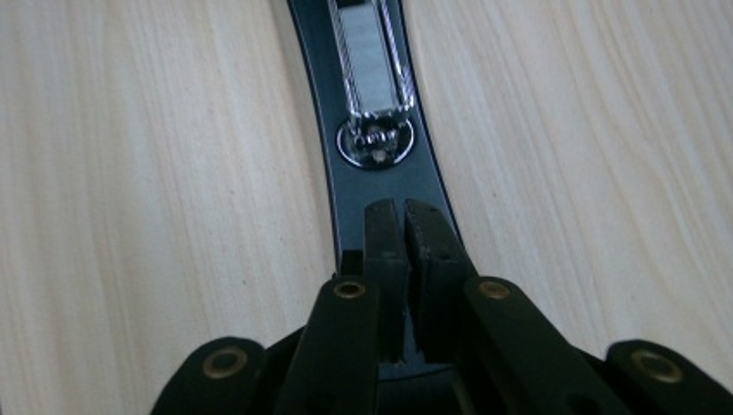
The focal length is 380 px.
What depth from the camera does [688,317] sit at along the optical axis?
0.15 metres

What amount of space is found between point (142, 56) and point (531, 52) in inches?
6.48

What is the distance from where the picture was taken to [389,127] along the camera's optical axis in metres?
0.14

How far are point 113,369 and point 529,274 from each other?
0.17m

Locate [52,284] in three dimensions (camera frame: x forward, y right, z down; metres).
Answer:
(0.144, -0.121, 0.030)

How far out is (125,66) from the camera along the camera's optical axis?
0.15 metres

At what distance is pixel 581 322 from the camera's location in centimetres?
14.7

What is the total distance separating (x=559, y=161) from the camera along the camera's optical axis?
155mm

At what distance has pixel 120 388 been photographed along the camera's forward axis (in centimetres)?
14.0

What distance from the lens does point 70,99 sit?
15.3 centimetres

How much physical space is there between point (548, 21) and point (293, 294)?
0.519ft

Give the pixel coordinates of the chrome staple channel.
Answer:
[372, 70]

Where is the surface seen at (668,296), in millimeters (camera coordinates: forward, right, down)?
(149, 121, 36)

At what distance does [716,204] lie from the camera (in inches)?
6.07

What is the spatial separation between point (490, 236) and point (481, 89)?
0.06 m
